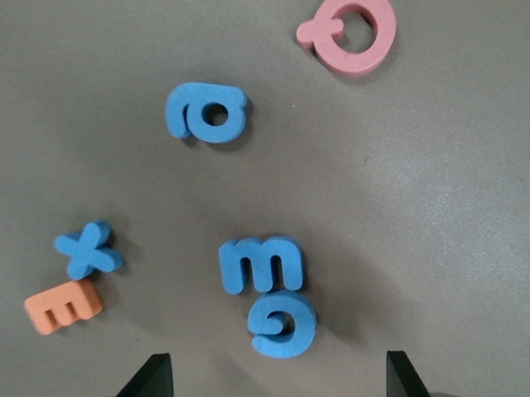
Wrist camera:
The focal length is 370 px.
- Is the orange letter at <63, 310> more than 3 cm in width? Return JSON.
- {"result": false}
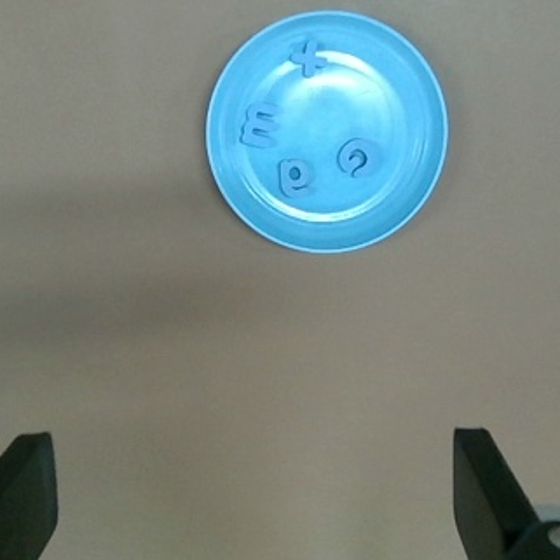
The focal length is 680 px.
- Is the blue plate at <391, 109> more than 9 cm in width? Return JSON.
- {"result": true}
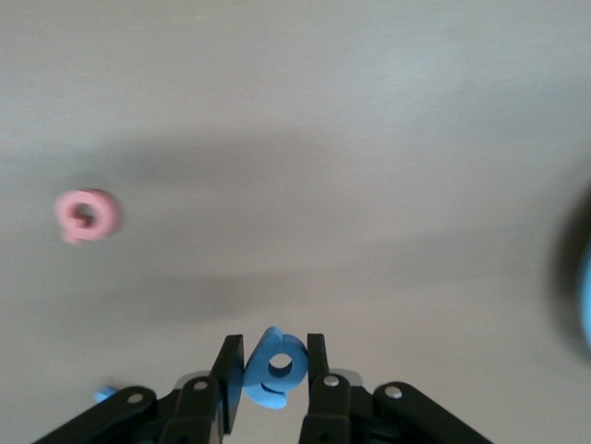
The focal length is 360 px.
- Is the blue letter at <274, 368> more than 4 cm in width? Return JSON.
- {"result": false}
